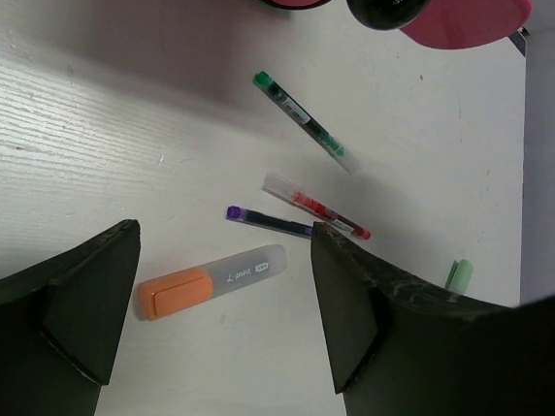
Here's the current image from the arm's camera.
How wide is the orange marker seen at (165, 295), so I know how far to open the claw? 0.9 inches
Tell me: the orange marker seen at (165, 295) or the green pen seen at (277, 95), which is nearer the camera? the orange marker
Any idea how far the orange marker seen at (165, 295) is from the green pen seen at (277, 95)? 6.8 inches
